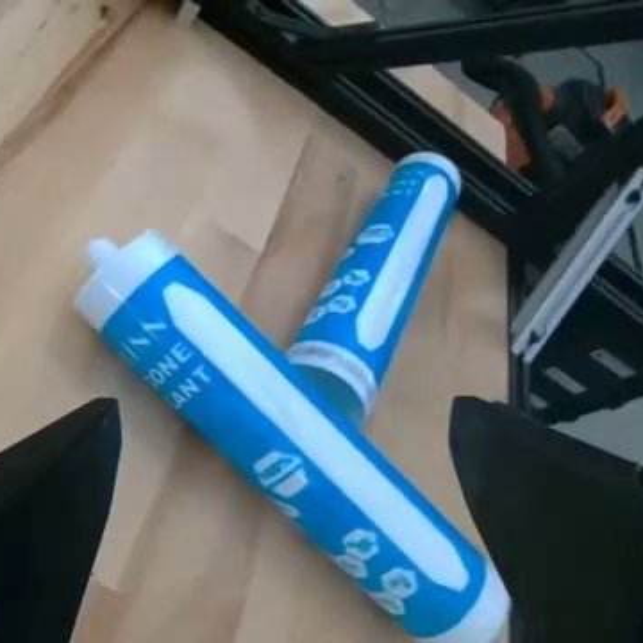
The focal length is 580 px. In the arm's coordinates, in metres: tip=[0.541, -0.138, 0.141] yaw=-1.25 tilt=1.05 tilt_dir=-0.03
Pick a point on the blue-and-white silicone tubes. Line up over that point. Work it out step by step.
Blue-and-white silicone tubes: pixel (286, 456)
Spot straight below the gripper: (68, 568)
Offset right in the picture ≈ 0.066 m
Offset up in the picture ≈ 0.040 m
Picture right, in the arm's axes = (cos(yaw), sin(yaw)) = (cos(-1.25), sin(-1.25)) = (0.315, -0.949)
Picture up, in the arm's axes = (-sin(yaw), cos(yaw)) = (0.949, 0.315)
Move = offset right × picture right + offset up × picture up = 0.066 × (0.315, -0.949) + 0.040 × (0.949, 0.315) = (0.059, -0.050) m
Goal = tip + move = (0.541, -0.138) + (0.059, -0.050) = (0.600, -0.188) m
Length of the move = √(0.059² + (-0.050)²) = 0.077 m
Lined up to begin with (within 0.02 m)? 0.077 ≥ 0.02, so no
